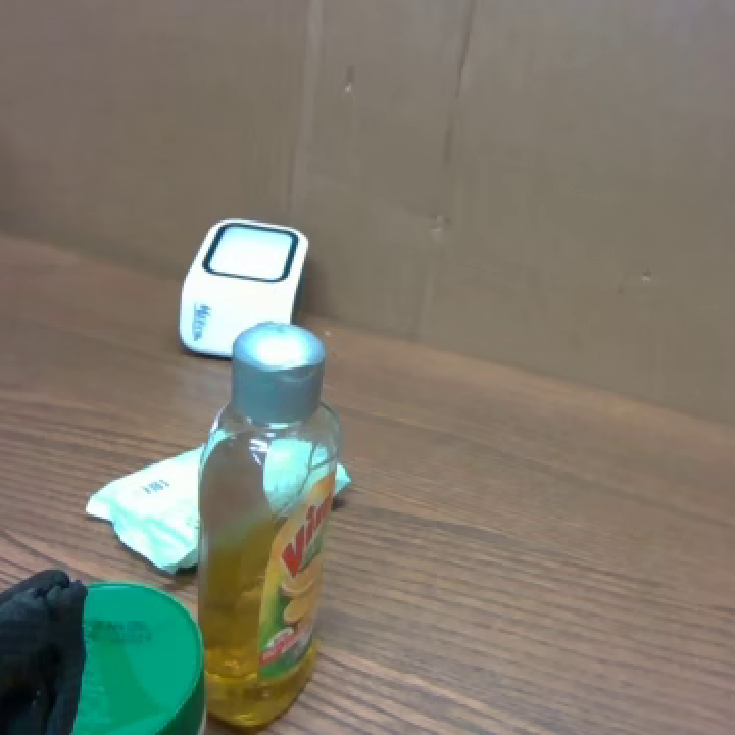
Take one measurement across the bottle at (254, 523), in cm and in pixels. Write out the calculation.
Physical size ≈ 4.3 cm
Endpoints: (201, 518), (323, 531)
Apparent size = sqrt((323 - 201)^2 + (531 - 518)^2) = 123 px
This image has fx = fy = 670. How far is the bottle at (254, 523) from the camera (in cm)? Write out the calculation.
Depth = focal length * physical size / apparent size = 670 * 4.3 / 123 = 23.4 cm
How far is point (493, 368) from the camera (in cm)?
63.1
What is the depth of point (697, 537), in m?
0.437
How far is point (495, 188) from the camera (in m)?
0.589
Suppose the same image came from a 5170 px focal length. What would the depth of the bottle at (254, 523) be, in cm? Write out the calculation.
Depth = focal length * physical size / apparent size = 5170 * 4.3 / 123 = 180.7 cm
